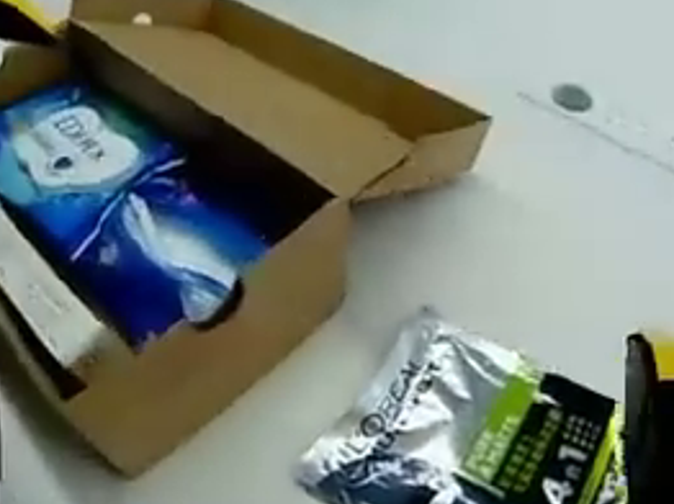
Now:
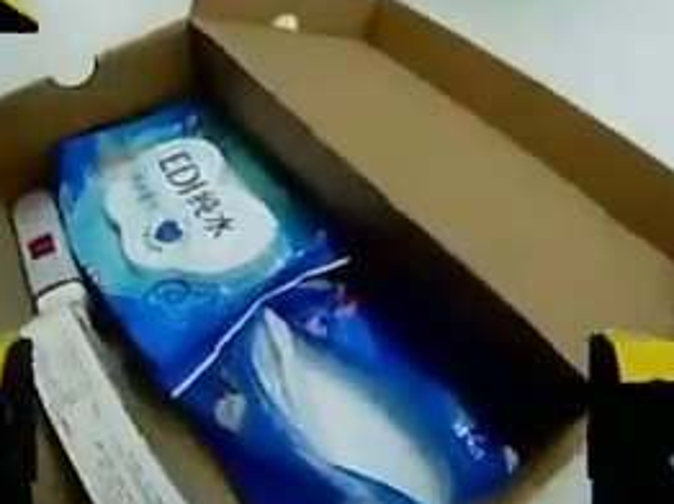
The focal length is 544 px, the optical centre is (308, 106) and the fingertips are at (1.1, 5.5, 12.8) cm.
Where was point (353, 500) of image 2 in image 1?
[188, 290]
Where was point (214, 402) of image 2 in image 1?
[99, 252]
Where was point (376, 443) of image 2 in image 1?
[203, 256]
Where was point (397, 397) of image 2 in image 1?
[217, 232]
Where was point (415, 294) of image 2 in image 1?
[231, 174]
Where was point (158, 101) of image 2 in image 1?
[49, 83]
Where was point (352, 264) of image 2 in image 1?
[188, 162]
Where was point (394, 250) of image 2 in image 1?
[217, 150]
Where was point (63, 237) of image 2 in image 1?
out of view
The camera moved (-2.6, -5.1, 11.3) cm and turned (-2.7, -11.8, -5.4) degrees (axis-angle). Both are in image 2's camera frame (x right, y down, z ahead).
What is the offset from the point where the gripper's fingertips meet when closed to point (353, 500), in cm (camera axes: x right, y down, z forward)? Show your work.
In image 1: (188, 290)
Lens distortion: too large to triangulate
Estimated depth: about 13.5 cm
Right of the camera: about 1.4 cm
Down from the camera: about 12.2 cm
From the fingertips = (right, down, depth) - fingertips = (1.4, 12.2, 13.5) - (1.1, 5.5, 12.8) = (0.3, 6.7, 0.7) cm
Between the fingers? no
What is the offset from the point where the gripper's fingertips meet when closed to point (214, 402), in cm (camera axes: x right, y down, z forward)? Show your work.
In image 1: (99, 252)
Lens distortion: too large to triangulate
Estimated depth: about 17.9 cm
Right of the camera: about -3.5 cm
Down from the camera: about 11.0 cm
From the fingertips = (right, down, depth) - fingertips = (-3.5, 11.0, 17.9) - (1.1, 5.5, 12.8) = (-4.6, 5.5, 5.1) cm
Between the fingers? no
